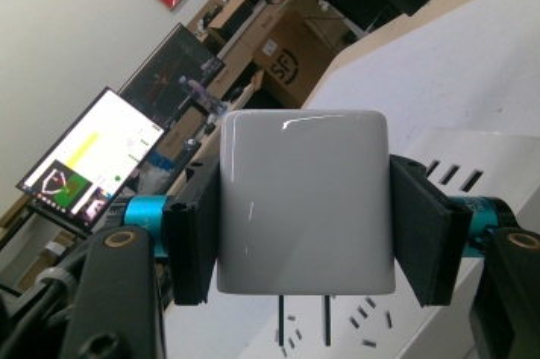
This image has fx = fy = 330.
If the photo were mistakenly rotated 180 degrees and then flipped top-to-bottom, which side of centre would the white rectangular multi-socket power strip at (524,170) be on, left or right? Answer: Left
A person stands across from the camera looking straight at it. To that person, is the glossy white square plug adapter on the right or left side of the white rectangular multi-socket power strip? Answer: Right
In image coordinates where y increases downward, which object has the smaller y value: the white rectangular multi-socket power strip or the glossy white square plug adapter? Answer: The white rectangular multi-socket power strip
Would the glossy white square plug adapter need a longer hook than the white rectangular multi-socket power strip to pull it in to the camera? Answer: No
